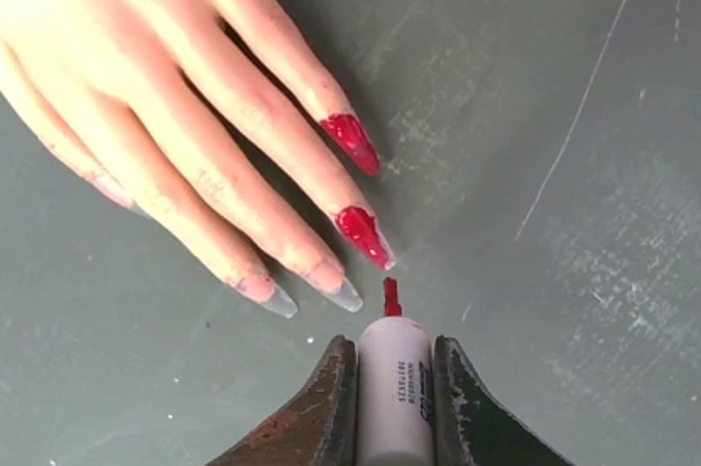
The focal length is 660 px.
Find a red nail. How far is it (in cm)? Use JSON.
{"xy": [345, 130], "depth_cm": 18.3}
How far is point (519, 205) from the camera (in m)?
0.203
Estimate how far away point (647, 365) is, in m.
0.212
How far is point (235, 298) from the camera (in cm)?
22.5
